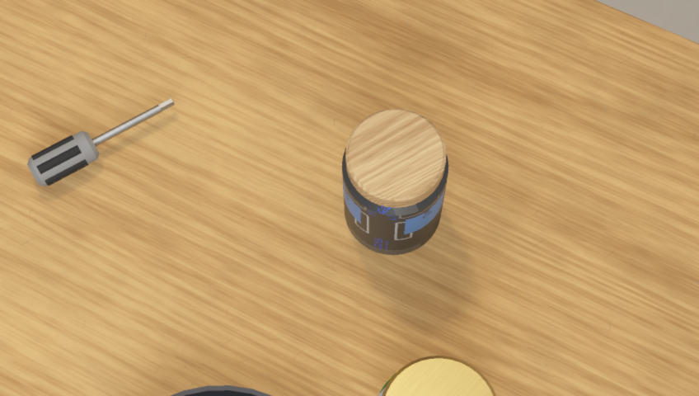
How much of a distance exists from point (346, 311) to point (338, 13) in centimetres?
22.0

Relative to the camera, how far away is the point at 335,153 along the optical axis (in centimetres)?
78.2

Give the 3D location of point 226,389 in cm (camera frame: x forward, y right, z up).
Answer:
(68.7, -7.4, -11.5)

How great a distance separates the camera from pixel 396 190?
0.664 m

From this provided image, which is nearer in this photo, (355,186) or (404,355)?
(355,186)

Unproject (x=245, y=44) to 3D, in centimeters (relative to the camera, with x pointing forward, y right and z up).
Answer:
(81.3, -7.4, 10.9)

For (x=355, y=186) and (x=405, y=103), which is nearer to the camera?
(x=355, y=186)

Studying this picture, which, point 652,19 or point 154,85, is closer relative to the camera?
point 154,85

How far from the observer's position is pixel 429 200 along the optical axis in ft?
2.234

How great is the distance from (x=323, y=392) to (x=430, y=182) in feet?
0.515

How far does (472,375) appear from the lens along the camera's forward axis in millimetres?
611

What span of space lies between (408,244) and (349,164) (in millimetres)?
88

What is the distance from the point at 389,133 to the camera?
677mm

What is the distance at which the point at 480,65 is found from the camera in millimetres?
805

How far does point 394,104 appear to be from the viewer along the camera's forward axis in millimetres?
795

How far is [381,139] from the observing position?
0.676 meters

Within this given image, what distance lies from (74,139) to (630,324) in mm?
384

